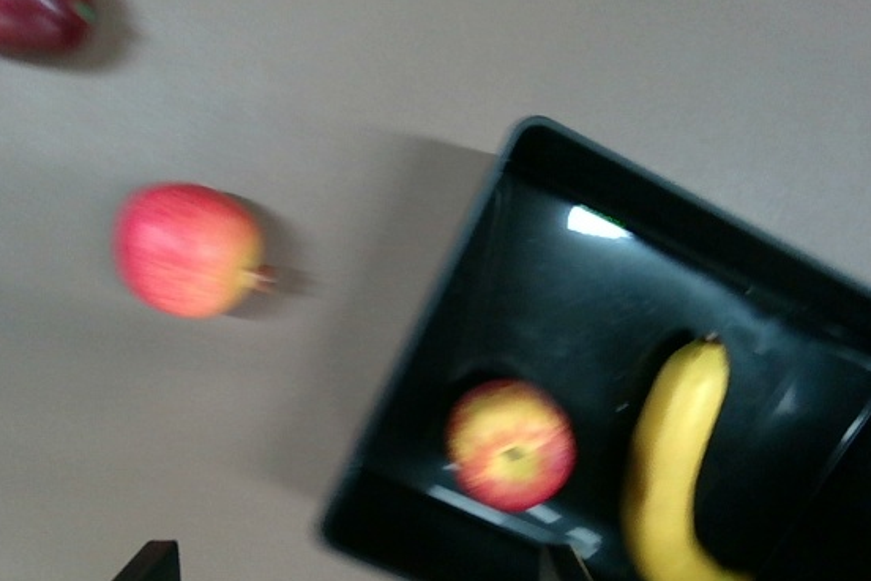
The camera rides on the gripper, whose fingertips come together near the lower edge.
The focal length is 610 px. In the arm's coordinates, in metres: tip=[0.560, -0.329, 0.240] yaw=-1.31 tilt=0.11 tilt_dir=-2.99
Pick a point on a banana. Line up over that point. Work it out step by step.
Banana: at (674, 566)
Going straight down, the gripper lands at: (386, 368)
Offset right in the image ≈ 0.185 m
Offset up in the image ≈ -0.127 m
Image right, in the arm's axes = (cos(yaw), sin(yaw)) = (cos(-1.31), sin(-1.31)) = (0.258, -0.966)
Image up, in the arm's axes = (-sin(yaw), cos(yaw)) = (0.966, 0.258)
Move = offset right · image right + offset up · image up = 0.185 · (0.258, -0.966) + (-0.127) · (0.966, 0.258) = (-0.075, -0.211) m
Goal = tip + move = (0.560, -0.329) + (-0.075, -0.211) = (0.485, -0.540) m
Distance to move = √((-0.075)² + (-0.211)²) = 0.224 m
Lined up before the move (within 0.02 m)? 0.224 ≥ 0.02, so no
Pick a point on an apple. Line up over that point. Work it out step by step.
Apple: at (510, 439)
Going straight down, the gripper lands at: (386, 368)
Offset right in the image ≈ 0.070 m
Offset up in the image ≈ -0.027 m
Image right, in the arm's axes = (cos(yaw), sin(yaw)) = (cos(-1.31), sin(-1.31)) = (0.258, -0.966)
Image up, in the arm's axes = (-sin(yaw), cos(yaw)) = (0.966, 0.258)
Move = offset right · image right + offset up · image up = 0.070 · (0.258, -0.966) + (-0.027) · (0.966, 0.258) = (-0.008, -0.075) m
Goal = tip + move = (0.560, -0.329) + (-0.008, -0.075) = (0.552, -0.404) m
Distance to move = √((-0.008)² + (-0.075)²) = 0.075 m
Lined up before the move (within 0.02 m)? 0.075 ≥ 0.02, so no
